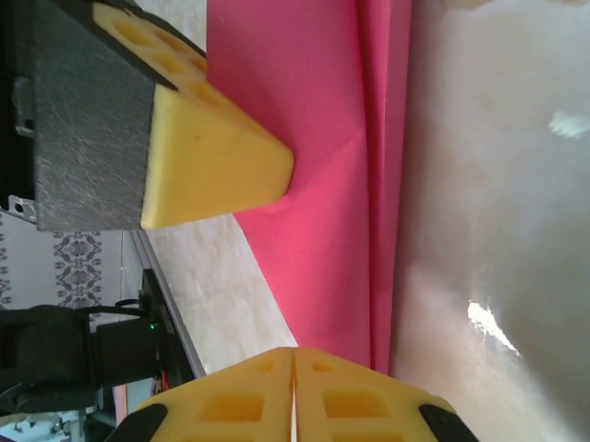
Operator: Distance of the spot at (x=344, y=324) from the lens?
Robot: The spot at (x=344, y=324) sits about 120 mm away.
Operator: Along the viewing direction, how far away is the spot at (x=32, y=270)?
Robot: I'd say 591 mm.
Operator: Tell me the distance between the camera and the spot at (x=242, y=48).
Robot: Roughly 95 mm from the viewpoint.
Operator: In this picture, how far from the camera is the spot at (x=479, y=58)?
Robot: It's 96 mm away.
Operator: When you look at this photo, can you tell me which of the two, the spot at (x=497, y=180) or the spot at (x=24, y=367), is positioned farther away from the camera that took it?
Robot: The spot at (x=24, y=367) is the more distant one.
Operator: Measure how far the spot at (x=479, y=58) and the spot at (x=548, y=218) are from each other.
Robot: My estimate is 44 mm.
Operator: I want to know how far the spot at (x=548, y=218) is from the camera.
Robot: Roughly 84 mm from the viewpoint.
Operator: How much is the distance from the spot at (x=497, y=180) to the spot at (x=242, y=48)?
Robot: Somewhere around 72 mm.
